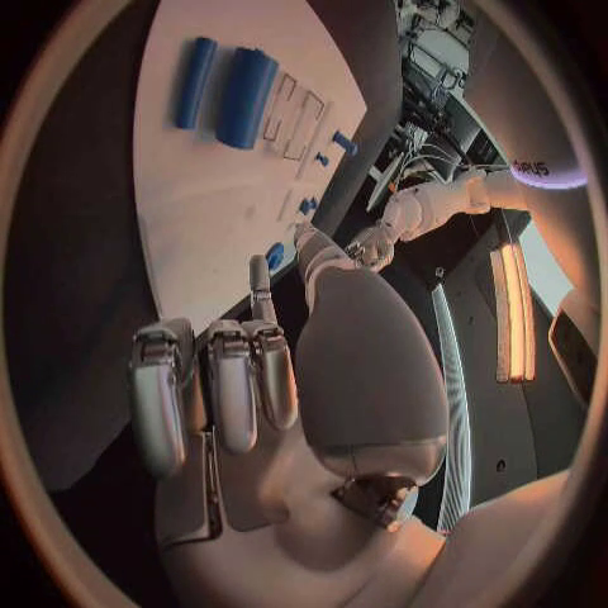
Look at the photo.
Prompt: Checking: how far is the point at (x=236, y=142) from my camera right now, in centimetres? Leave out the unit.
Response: 9.9

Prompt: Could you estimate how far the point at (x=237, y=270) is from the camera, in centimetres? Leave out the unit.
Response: 28.0

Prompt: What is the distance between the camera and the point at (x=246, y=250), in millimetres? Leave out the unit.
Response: 265

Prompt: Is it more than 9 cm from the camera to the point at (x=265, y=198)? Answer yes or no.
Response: Yes

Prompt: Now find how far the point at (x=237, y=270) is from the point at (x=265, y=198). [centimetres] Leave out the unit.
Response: 11.1

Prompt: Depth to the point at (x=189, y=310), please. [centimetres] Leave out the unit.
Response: 21.8

